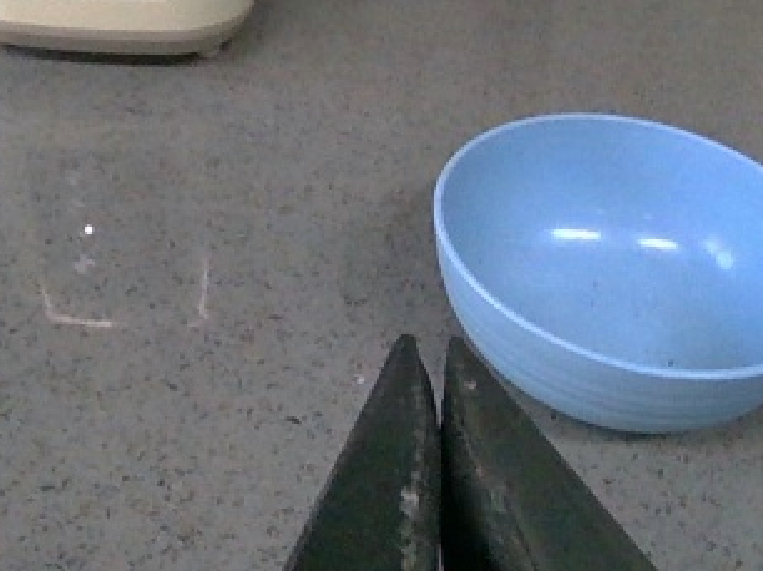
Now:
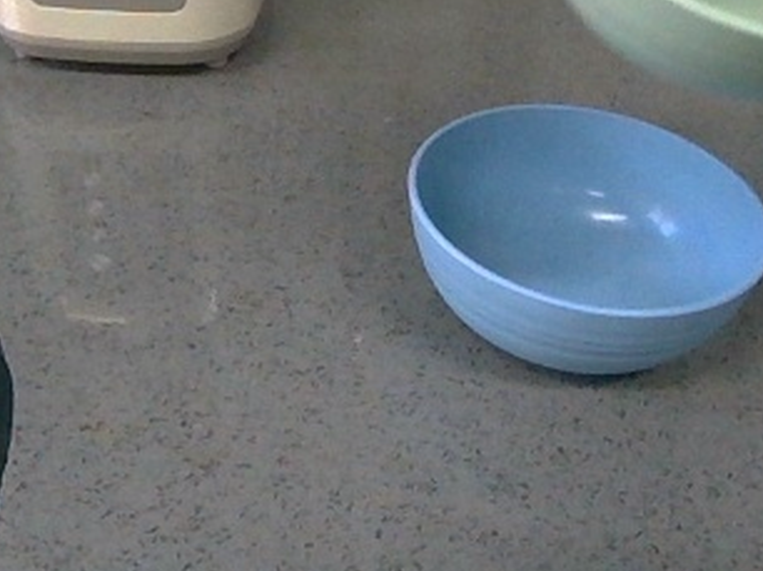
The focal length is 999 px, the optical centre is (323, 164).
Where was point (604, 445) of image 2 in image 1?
[641, 512]
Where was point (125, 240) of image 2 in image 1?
[102, 258]
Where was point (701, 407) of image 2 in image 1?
[750, 466]
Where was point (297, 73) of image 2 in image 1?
[297, 64]
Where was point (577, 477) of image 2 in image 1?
hidden
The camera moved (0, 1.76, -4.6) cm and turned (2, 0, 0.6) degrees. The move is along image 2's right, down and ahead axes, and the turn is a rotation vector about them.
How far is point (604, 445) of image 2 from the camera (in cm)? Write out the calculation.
Same point in image 1: (641, 512)
Lens distortion: small
Without the rotation = (641, 512) rotated by (-2, 0, -0.6) degrees = (649, 548)
Parallax in y = 548 - 445 = 103 px
Pixels from centre = 548 - 164 = 384 px
Depth = (focal length · move down - pixels from centre · move ahead) / parallax = (999 · 1.76 - 384 · (-4.6)) / 103 = (1758.24 - (-1766.4)) / 103 = 3524.64 / 103 = 34.2 cm
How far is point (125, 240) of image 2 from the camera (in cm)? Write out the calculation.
Same point in image 1: (102, 258)
Lens distortion: small
Without the rotation = (102, 258) rotated by (-2, 0, -0.6) degrees = (102, 296)
Parallax in y = 296 - 240 = 56 px
Pixels from centre = 296 - 164 = 132 px
Depth = (focal length · move down - pixels from centre · move ahead) / parallax = (999 · 1.76 - 132 · (-4.6)) / 56 = (1758.24 - (-607.2)) / 56 = 2365.44 / 56 = 42.2 cm
